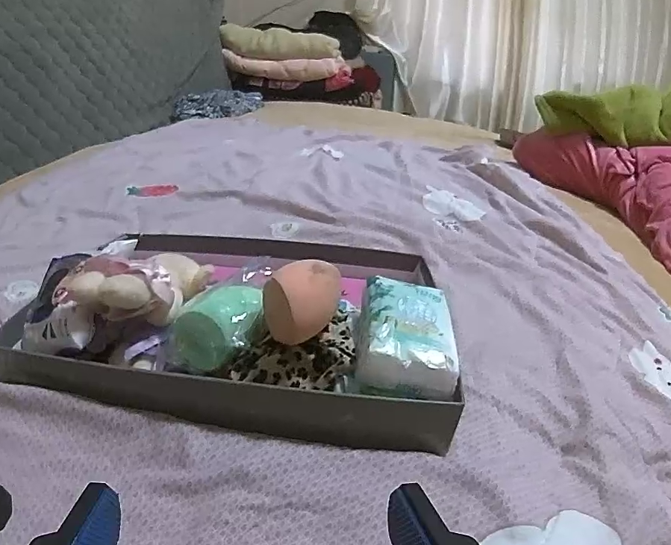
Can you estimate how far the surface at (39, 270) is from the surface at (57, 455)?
around 26.4cm

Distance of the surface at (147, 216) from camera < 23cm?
no

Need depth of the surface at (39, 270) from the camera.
around 40.1cm

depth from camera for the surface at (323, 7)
around 255.9cm

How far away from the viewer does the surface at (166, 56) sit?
around 132.9cm

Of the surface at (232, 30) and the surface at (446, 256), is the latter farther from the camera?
no

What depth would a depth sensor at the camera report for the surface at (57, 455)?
around 20.9cm

